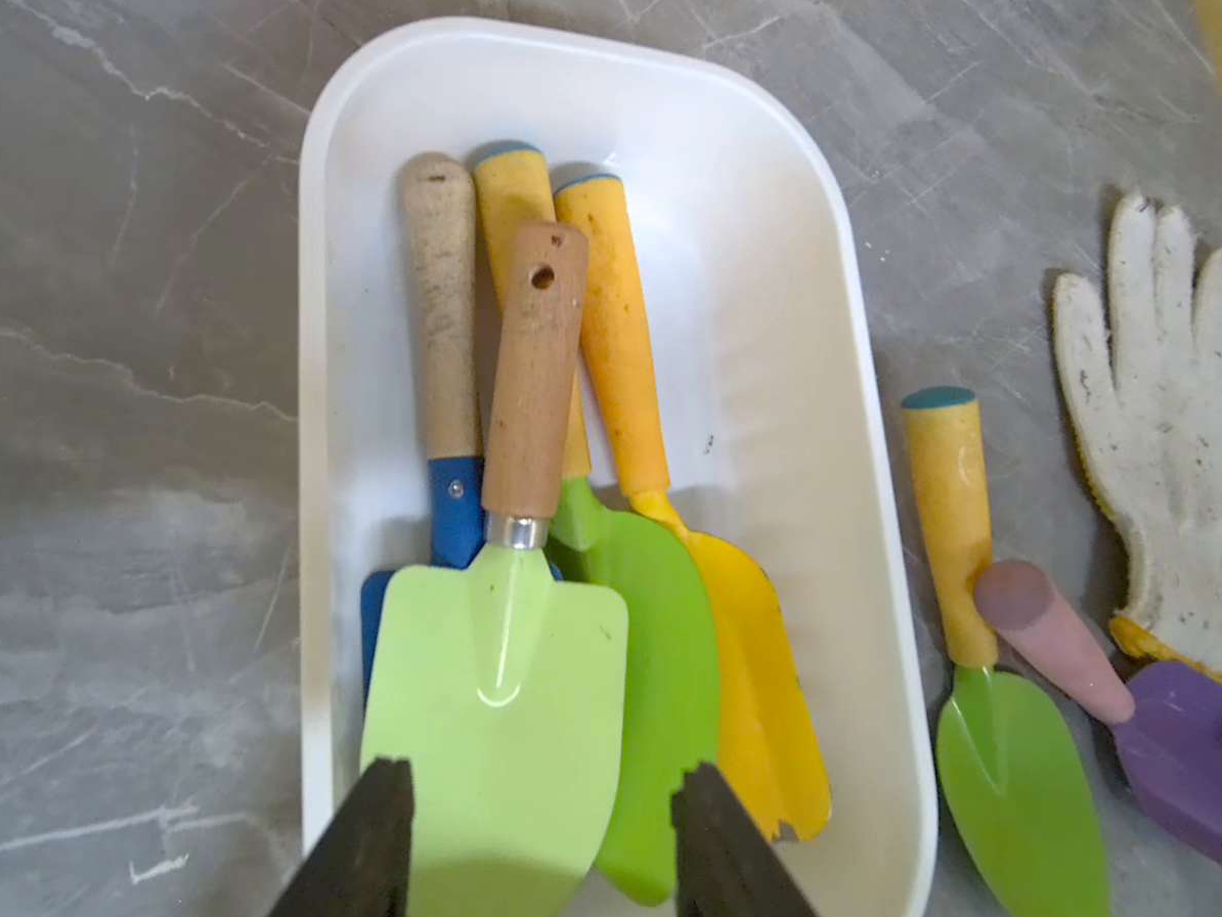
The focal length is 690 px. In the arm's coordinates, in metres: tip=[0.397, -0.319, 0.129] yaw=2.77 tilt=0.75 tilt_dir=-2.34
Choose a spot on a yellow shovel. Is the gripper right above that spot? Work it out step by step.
Yellow shovel: at (767, 745)
Going straight down, the gripper lands at: (400, 686)
Offset right in the picture ≈ 0.106 m
Offset up in the picture ≈ -0.019 m
Picture right, in the arm's axes = (cos(yaw), sin(yaw)) = (cos(2.77), sin(2.77)) = (-0.932, 0.363)
Picture up, in the arm's axes = (-sin(yaw), cos(yaw)) = (-0.363, -0.932)
Move = offset right * picture right + offset up * picture up = 0.106 * (-0.932, 0.363) + (-0.019) * (-0.363, -0.932) = (-0.092, 0.056) m
Target = tip + move = (0.397, -0.319) + (-0.092, 0.056) = (0.305, -0.263) m
Length of the move = sqrt((-0.092)^2 + 0.056^2) = 0.108 m
Lined up (within 0.02 m)? 0.108 >= 0.02, so no
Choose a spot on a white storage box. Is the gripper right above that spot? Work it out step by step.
White storage box: at (460, 84)
Going straight down, the gripper lands at: (400, 686)
Offset right in the picture ≈ 0.005 m
Offset up in the picture ≈ 0.157 m
Picture right, in the arm's axes = (cos(yaw), sin(yaw)) = (cos(2.77), sin(2.77)) = (-0.932, 0.363)
Picture up, in the arm's axes = (-sin(yaw), cos(yaw)) = (-0.363, -0.932)
Move = offset right * picture right + offset up * picture up = 0.005 * (-0.932, 0.363) + 0.157 * (-0.363, -0.932) = (-0.062, -0.145) m
Target = tip + move = (0.397, -0.319) + (-0.062, -0.145) = (0.335, -0.464) m
Length of the move = sqrt((-0.062)^2 + (-0.145)^2) = 0.158 m
Lined up (within 0.02 m)? 0.158 >= 0.02, so no
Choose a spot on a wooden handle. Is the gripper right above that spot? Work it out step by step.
Wooden handle: at (549, 250)
Going straight down, the gripper lands at: (400, 686)
Offset right in the picture ≈ 0.032 m
Offset up in the picture ≈ 0.112 m
Picture right, in the arm's axes = (cos(yaw), sin(yaw)) = (cos(2.77), sin(2.77)) = (-0.932, 0.363)
Picture up, in the arm's axes = (-sin(yaw), cos(yaw)) = (-0.363, -0.932)
Move = offset right * picture right + offset up * picture up = 0.032 * (-0.932, 0.363) + 0.112 * (-0.363, -0.932) = (-0.070, -0.093) m
Target = tip + move = (0.397, -0.319) + (-0.070, -0.093) = (0.327, -0.412) m
Length of the move = sqrt((-0.070)^2 + (-0.093)^2) = 0.116 m
Lined up (within 0.02 m)? 0.116 >= 0.02, so no
